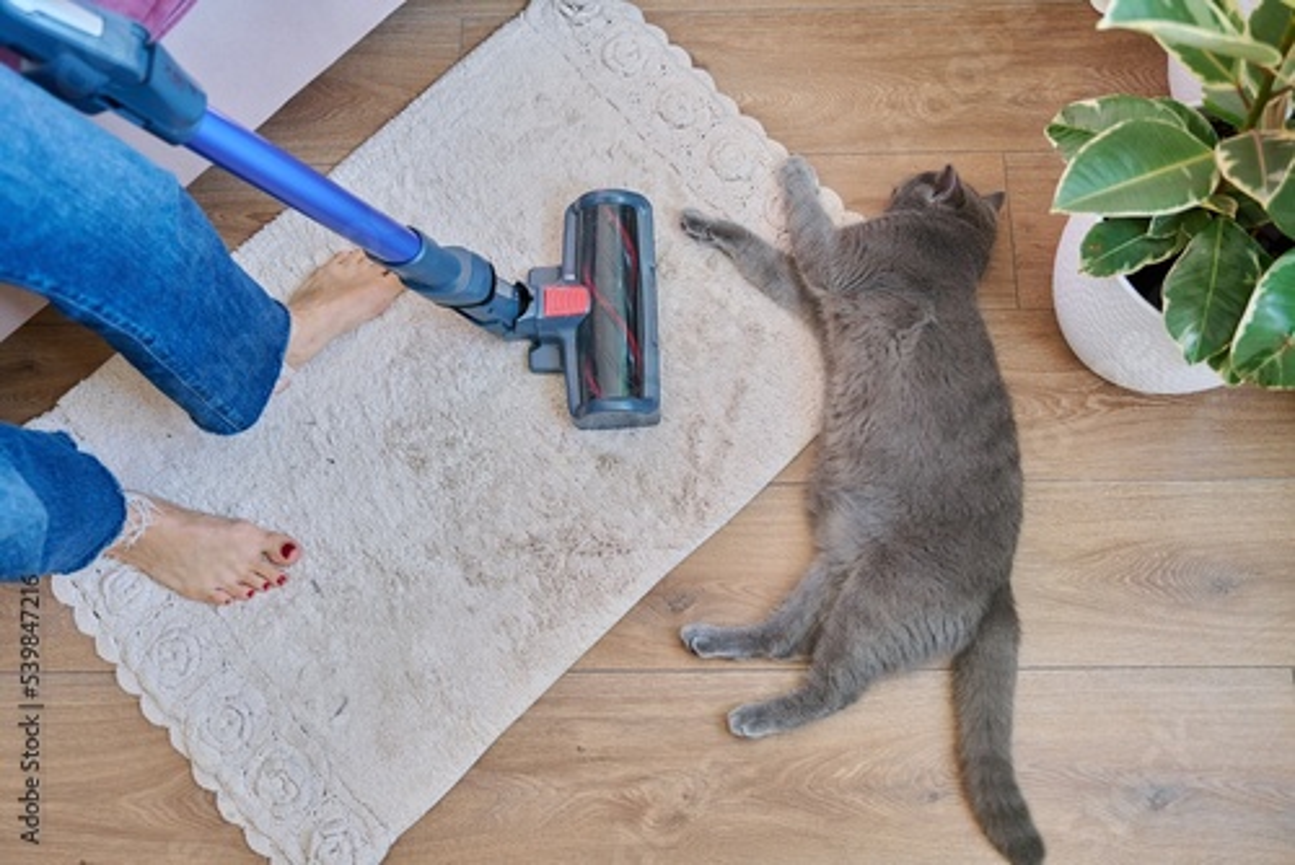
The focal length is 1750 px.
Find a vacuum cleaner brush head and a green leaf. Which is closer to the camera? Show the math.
Vacuum cleaner brush head: at (602, 312), depth ≈ 174.3 cm
Green leaf: at (1138, 172), depth ≈ 144.2 cm
Compare the depths: 144.2 < 174.3
Answer: green leaf
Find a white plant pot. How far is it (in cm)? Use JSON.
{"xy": [1117, 327], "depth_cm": 170.6}
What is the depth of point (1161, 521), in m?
1.797
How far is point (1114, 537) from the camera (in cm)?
179.3
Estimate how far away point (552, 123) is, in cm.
189.0
